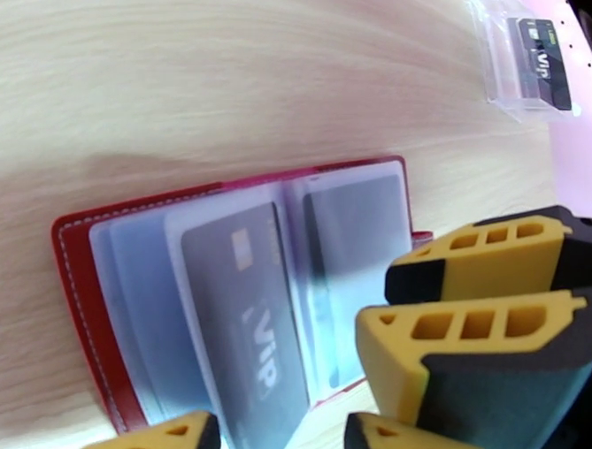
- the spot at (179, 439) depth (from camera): 0.069 m
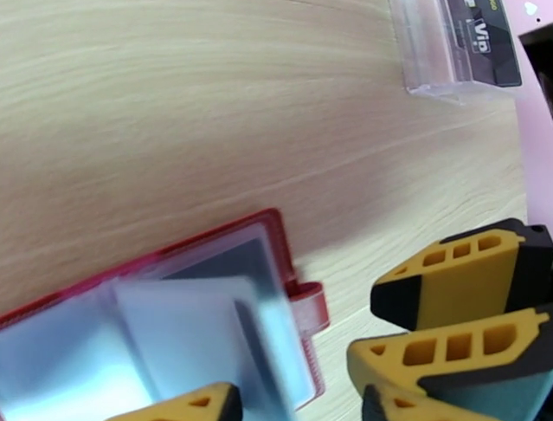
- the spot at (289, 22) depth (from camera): 0.172 m
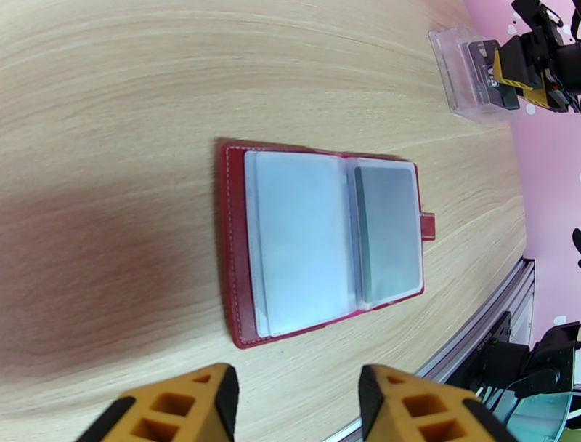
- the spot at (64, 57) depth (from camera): 0.102 m
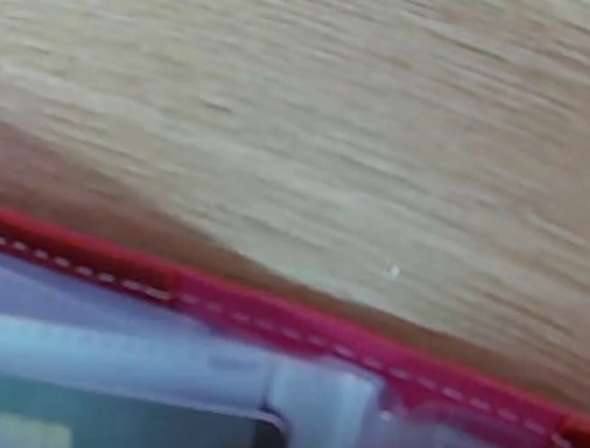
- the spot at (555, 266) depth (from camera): 0.067 m
